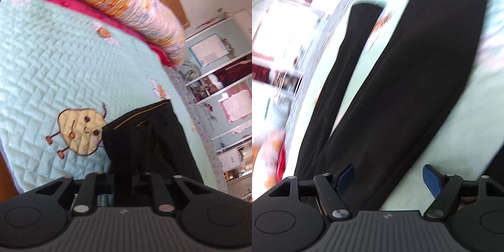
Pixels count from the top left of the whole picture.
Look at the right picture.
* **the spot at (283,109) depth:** 237.5cm
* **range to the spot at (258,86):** 197.1cm
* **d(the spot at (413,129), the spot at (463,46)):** 11.8cm
